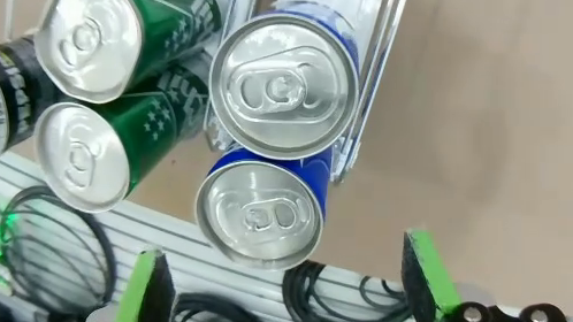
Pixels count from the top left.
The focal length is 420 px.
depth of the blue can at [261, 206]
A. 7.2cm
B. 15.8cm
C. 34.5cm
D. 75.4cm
B. 15.8cm

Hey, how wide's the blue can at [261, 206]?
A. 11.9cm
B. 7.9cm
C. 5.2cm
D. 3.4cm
C. 5.2cm

